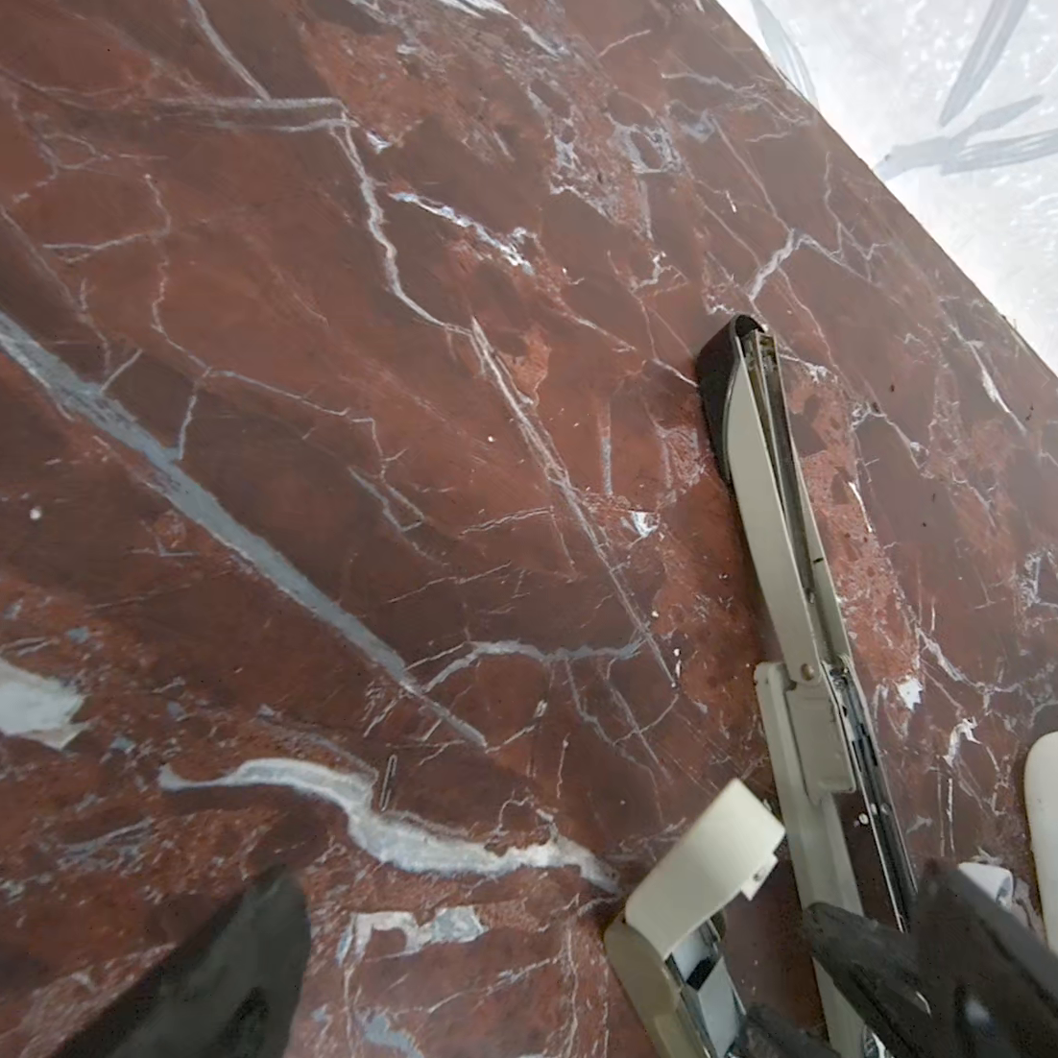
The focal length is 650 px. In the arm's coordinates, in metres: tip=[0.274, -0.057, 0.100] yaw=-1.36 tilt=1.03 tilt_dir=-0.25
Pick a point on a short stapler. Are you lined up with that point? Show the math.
Short stapler: pixel (695, 906)
Spot straight below the gripper: (383, 874)
Gap right in the image ≈ 0.057 m
Gap up in the image ≈ -0.006 m
Image right, in the arm's axes = (cos(yaw), sin(yaw)) = (cos(-1.36), sin(-1.36)) = (0.209, -0.978)
Image up, in the arm's axes = (-sin(yaw), cos(yaw)) = (0.978, 0.209)
Move = gap right × image right + gap up × image up = 0.057 × (0.209, -0.978) + (-0.006) × (0.978, 0.209) = (0.006, -0.057) m
New position = tip + move = (0.274, -0.057) + (0.006, -0.057) = (0.280, -0.114) m
Distance to move = √(0.006² + (-0.057)²) = 0.057 m
Lined up (within 0.02 m)? 0.057 ≥ 0.02, so no
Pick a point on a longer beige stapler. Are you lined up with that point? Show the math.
Longer beige stapler: pixel (786, 556)
Spot straight below the gripper: (383, 874)
Gap right in the image ≈ 0.134 m
Gap up in the image ≈ 0.101 m
Image right, in the arm's axes = (cos(yaw), sin(yaw)) = (cos(-1.36), sin(-1.36)) = (0.209, -0.978)
Image up, in the arm's axes = (-sin(yaw), cos(yaw)) = (0.978, 0.209)
Move = gap right × image right + gap up × image up = 0.134 × (0.209, -0.978) + 0.101 × (0.978, 0.209) = (0.127, -0.110) m
New position = tip + move = (0.274, -0.057) + (0.127, -0.110) = (0.401, -0.167) m
Distance to move = √(0.127² + (-0.110)²) = 0.168 m
Lined up (within 0.02 m)? 0.168 ≥ 0.02, so no
